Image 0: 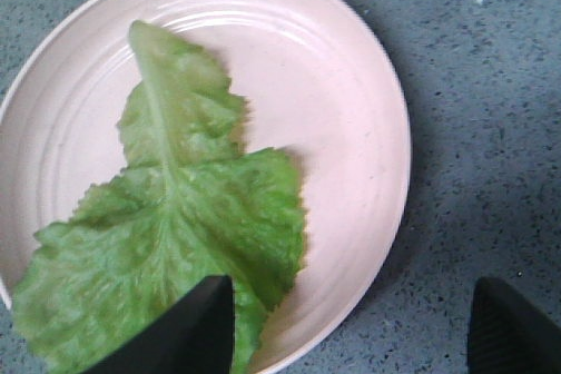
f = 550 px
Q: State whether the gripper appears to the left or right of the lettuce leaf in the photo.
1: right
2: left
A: 1
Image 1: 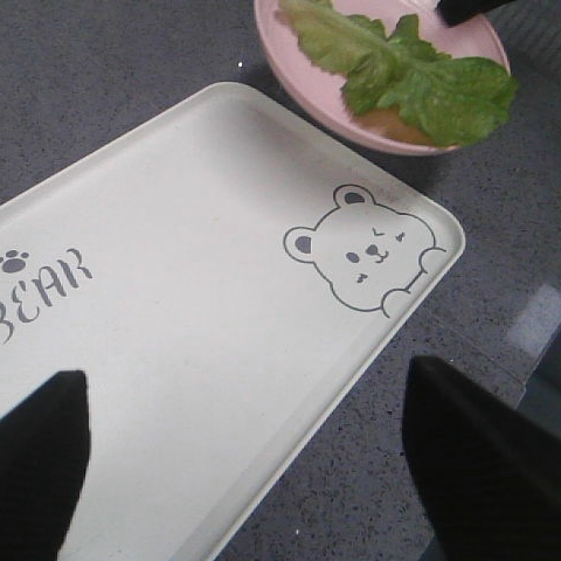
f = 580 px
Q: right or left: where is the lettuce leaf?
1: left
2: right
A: 2
